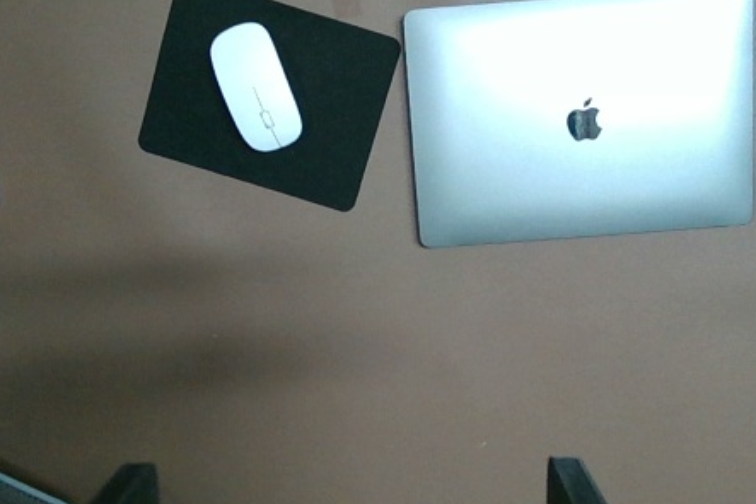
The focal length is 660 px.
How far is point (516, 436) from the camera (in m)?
0.64
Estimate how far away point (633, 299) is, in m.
0.62
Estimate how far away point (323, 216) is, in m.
0.61
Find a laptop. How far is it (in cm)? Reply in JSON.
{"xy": [572, 115], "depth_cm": 58.6}
